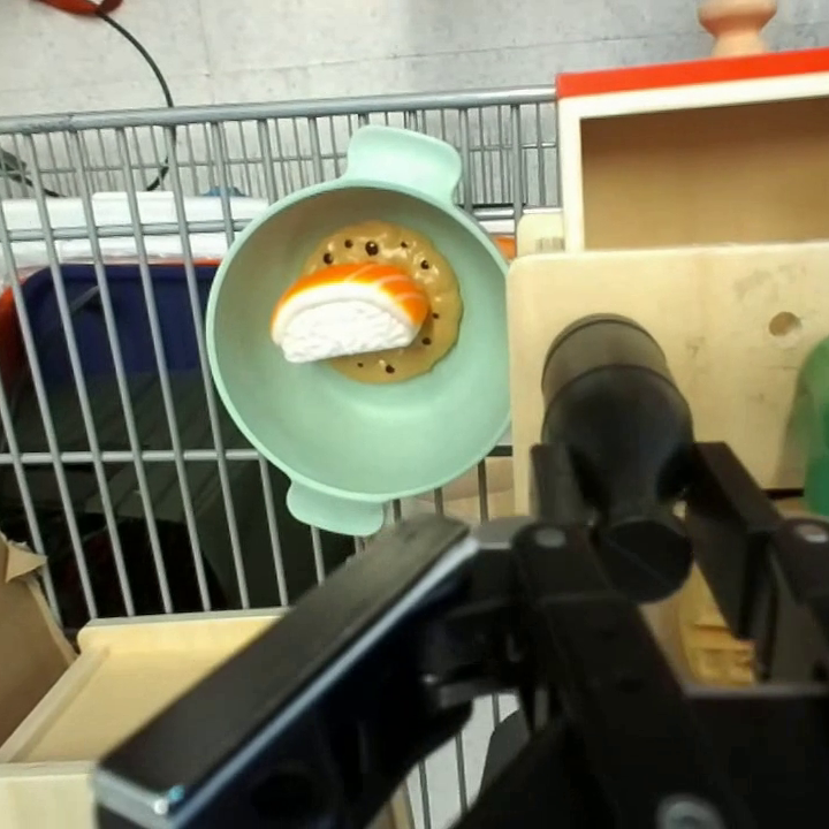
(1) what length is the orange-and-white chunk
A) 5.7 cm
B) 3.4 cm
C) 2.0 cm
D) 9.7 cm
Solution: A)
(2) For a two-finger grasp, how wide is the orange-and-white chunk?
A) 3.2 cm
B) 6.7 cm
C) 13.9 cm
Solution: A)
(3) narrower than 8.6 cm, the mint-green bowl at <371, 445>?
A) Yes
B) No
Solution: B)
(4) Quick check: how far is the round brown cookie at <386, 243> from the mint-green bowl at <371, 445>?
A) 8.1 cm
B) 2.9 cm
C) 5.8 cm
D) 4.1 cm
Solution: A)
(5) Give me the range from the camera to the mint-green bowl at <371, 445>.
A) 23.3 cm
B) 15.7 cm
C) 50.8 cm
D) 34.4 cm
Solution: D)
